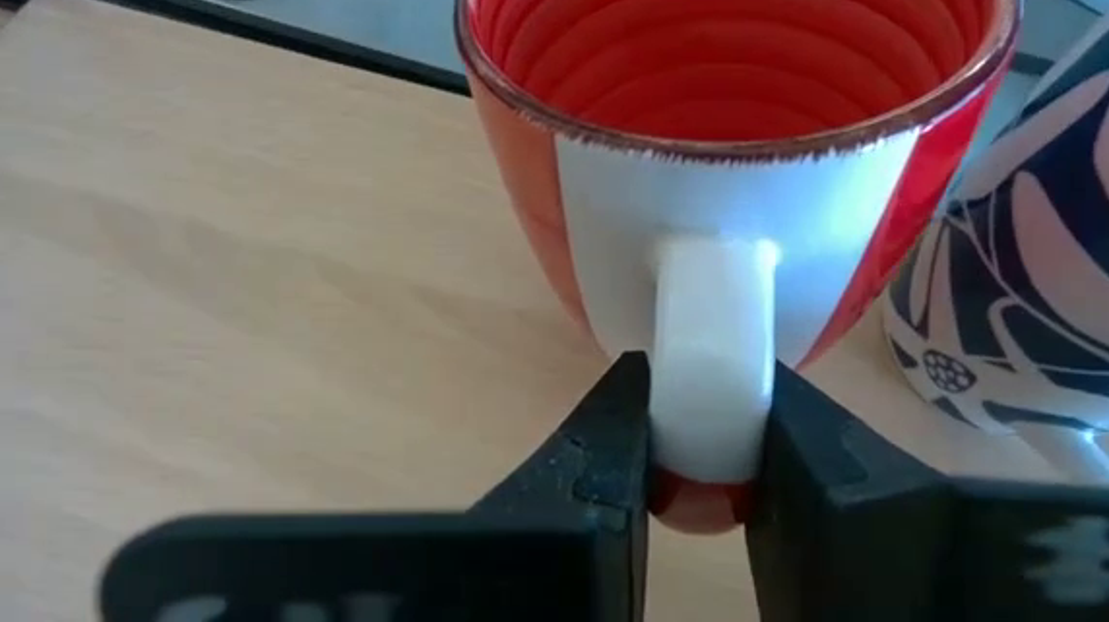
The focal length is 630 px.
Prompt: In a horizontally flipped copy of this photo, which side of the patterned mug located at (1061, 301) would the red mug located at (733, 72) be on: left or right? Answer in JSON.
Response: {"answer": "right"}

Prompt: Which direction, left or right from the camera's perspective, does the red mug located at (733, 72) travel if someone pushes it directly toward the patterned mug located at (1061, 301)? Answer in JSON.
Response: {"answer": "right"}

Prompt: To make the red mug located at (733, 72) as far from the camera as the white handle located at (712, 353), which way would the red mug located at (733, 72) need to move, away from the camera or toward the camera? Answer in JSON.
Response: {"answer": "toward the camera"}

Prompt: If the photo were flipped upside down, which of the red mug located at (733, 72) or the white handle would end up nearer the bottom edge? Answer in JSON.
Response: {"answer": "the red mug"}

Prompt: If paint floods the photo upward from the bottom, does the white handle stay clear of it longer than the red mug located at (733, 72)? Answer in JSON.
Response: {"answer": "no"}

